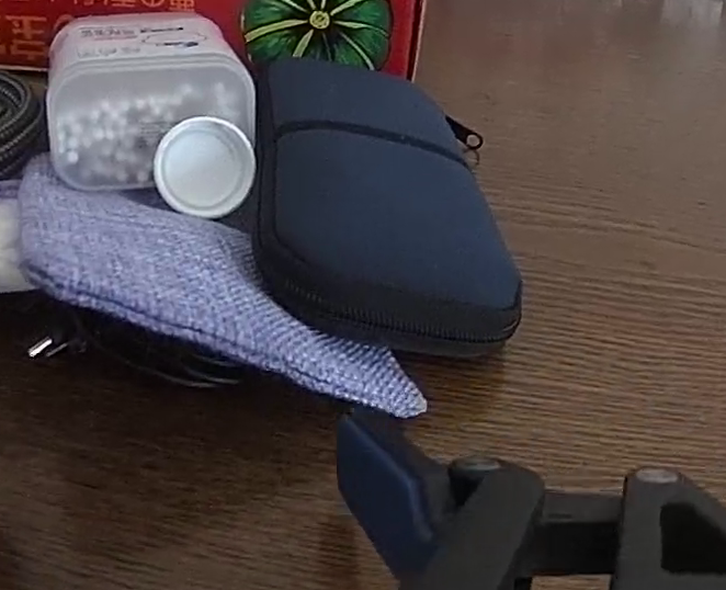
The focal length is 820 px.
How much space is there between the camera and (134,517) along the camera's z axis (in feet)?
0.533

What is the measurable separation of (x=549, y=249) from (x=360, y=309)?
9.9cm

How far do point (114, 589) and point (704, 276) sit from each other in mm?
209

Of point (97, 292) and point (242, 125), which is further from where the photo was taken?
point (242, 125)

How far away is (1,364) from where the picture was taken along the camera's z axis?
0.627 ft

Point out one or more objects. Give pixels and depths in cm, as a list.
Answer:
- white pill bottle [150, 105]: 22.9 cm
- dark blue case [378, 208]: 21.0 cm
- lilac knitted pouch [182, 284]: 17.7 cm

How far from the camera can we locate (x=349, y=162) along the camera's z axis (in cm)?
22.3

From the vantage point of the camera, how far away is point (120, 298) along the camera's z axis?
163 mm

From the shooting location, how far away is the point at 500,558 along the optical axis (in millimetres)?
79

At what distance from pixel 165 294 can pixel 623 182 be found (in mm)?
204

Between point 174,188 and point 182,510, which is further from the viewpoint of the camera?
point 174,188

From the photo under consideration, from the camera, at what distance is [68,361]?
19.6cm

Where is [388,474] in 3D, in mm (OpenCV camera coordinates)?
(4, 25, 111)

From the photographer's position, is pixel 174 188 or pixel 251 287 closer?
pixel 251 287

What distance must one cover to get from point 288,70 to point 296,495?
159 millimetres

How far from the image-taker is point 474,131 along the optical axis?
32.9 cm

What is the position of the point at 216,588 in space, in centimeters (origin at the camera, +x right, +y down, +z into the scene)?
(-2.6, 5.8, 15.2)

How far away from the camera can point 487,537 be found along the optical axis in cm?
8.3
